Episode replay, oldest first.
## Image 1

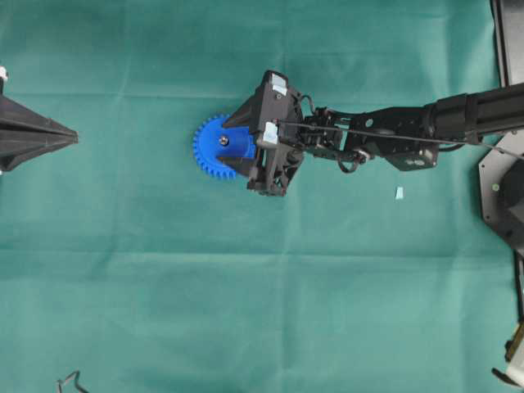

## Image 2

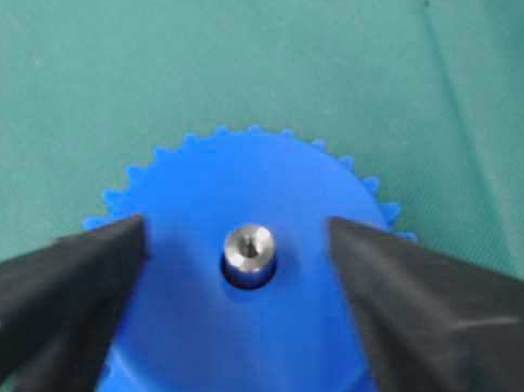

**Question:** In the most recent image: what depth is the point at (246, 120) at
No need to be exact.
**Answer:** 21 cm

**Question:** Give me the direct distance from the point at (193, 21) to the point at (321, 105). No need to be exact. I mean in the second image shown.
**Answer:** 5 cm

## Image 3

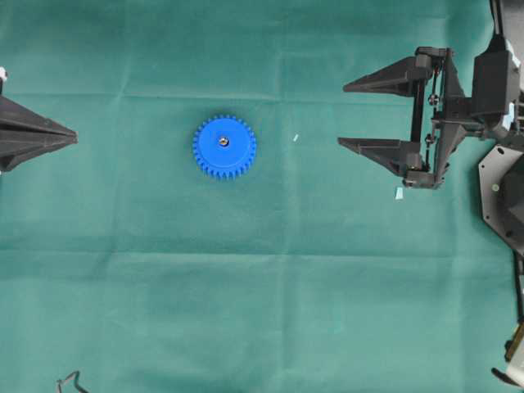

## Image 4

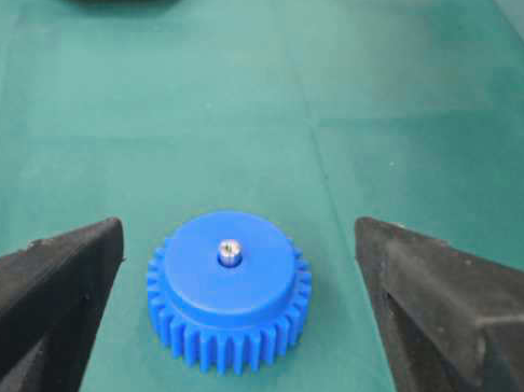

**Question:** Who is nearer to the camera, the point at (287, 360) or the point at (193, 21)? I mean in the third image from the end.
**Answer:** the point at (287, 360)

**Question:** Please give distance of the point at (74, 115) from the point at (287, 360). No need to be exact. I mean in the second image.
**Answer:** 11 cm

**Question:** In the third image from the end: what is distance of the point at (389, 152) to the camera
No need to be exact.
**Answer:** 21 cm

